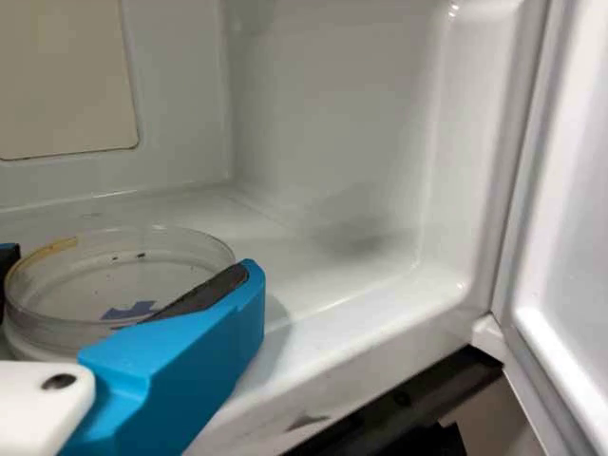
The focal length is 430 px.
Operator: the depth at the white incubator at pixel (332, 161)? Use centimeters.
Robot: The camera is 28.5 centimeters from the white incubator at pixel (332, 161).
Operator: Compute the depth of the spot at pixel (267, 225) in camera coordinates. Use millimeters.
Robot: About 311 millimeters from the camera.
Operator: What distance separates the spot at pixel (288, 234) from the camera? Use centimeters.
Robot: Around 29.6 centimeters.
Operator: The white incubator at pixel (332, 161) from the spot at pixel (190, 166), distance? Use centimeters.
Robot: approx 15.9 centimeters
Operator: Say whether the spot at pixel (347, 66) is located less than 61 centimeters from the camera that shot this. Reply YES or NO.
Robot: YES
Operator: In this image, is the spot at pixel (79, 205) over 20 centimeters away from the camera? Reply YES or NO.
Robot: YES
